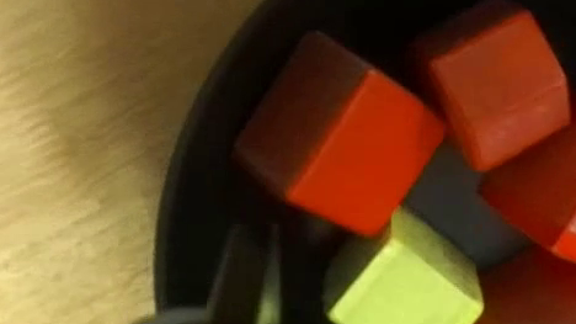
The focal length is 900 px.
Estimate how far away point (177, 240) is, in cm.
19.6
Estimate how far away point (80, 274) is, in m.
0.253
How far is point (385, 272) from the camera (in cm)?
23.2
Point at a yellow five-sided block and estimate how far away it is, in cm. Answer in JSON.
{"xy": [405, 302], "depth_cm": 23.6}
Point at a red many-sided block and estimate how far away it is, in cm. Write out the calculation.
Pixel: (340, 139)
Opposite edges: (267, 93), (410, 186)
Size in the image = sqrt((410 - 267)^2 + (186 - 93)^2) = 171 px
Actual size: about 4.3 cm
Depth = focal length * actual size / size in the image = 900 * 4.3 / 171 = 22.6 cm
